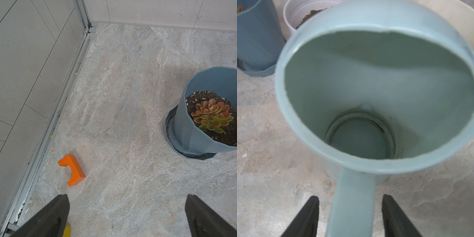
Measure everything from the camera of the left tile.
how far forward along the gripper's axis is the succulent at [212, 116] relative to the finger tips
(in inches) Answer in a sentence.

The forward offset of the succulent at [212, 116] from the gripper's fingertips along the gripper's axis is 6.0 inches.

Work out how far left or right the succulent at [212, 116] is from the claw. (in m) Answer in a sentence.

The lateral offset of the succulent at [212, 116] from the gripper fingertips is 0.151 meters to the right.

